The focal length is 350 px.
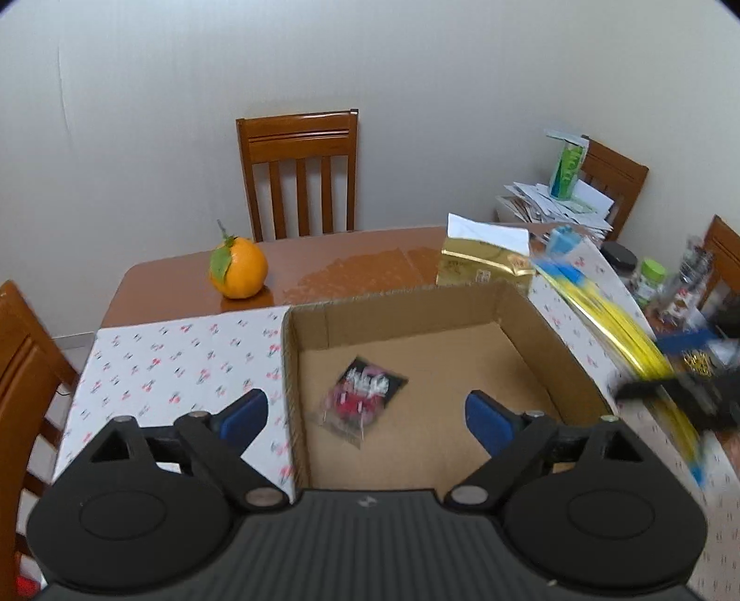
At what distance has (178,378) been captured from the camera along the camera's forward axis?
0.340 metres

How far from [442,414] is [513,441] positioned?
242 mm

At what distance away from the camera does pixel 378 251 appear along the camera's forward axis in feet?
1.834

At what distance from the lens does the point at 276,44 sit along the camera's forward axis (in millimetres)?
843

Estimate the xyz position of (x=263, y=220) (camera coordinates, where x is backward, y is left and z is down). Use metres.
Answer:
(-1.144, 0.366, -0.277)

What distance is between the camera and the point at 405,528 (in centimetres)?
5.0

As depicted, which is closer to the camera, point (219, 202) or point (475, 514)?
point (475, 514)

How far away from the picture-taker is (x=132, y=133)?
872 mm

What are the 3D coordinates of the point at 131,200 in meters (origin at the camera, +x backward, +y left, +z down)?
(-1.014, 0.863, -0.374)

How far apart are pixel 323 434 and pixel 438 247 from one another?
1.289 ft

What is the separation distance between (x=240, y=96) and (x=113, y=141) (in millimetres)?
482

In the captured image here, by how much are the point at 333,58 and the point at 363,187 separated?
0.489m

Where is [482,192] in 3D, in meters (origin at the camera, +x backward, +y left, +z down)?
(-1.354, -0.470, -0.452)

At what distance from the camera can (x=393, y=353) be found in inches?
14.69

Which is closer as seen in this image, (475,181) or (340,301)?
(340,301)

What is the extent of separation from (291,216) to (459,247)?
0.840 m

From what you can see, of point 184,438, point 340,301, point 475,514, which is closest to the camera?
point 475,514

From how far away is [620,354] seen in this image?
0.499 feet

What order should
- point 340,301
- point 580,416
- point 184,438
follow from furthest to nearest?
point 340,301 > point 580,416 > point 184,438

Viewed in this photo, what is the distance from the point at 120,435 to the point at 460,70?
133.3 centimetres

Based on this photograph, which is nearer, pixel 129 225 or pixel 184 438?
pixel 184 438

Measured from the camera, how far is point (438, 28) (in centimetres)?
90.0

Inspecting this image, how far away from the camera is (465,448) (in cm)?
27.9
